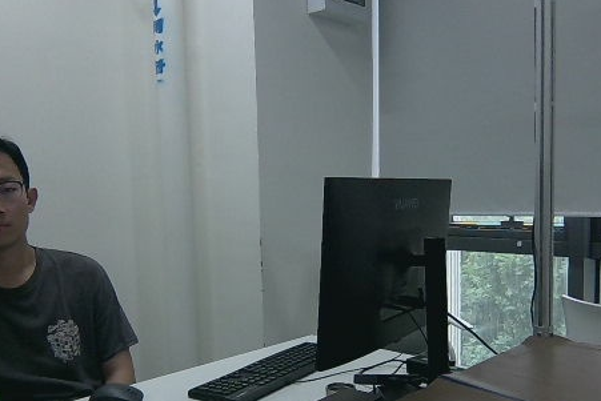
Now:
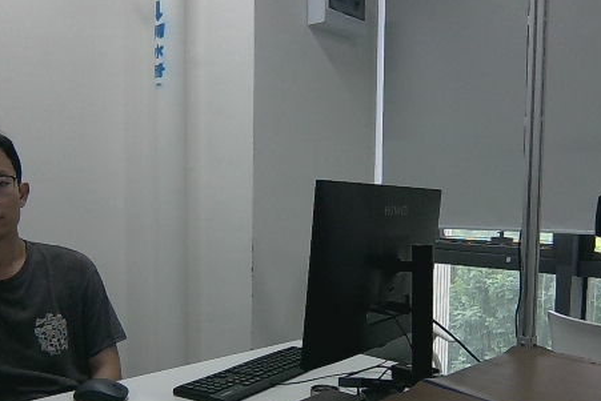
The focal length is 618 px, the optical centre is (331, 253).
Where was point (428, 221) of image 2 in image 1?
[439, 212]
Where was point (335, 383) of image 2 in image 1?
[350, 380]
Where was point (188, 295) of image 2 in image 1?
[198, 291]
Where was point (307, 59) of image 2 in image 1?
[308, 48]
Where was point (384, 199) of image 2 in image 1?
[394, 192]
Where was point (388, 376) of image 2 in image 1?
[403, 370]
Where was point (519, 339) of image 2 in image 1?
[535, 328]
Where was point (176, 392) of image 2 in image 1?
[191, 394]
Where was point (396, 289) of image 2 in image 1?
[409, 284]
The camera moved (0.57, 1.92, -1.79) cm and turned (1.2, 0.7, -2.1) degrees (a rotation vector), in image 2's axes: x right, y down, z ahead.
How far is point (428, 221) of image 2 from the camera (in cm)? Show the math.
Match in image 1: (439, 212)
Lens distortion: small
With the camera's turn undone = (439, 212) rotated by (-1.2, -0.7, 2.1) degrees = (432, 229)
Shift in y = 229 - 221 = 8 px, too small to triangulate
Estimated depth ~ 134.1 cm
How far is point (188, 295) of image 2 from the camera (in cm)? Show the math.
Match in image 1: (198, 291)
Lens distortion: small
With the camera's turn undone = (198, 291) rotated by (-1.2, -0.7, 2.1) degrees = (188, 299)
Shift in y = 299 - 295 = 4 px, too small to triangulate
Estimated depth ~ 260.6 cm
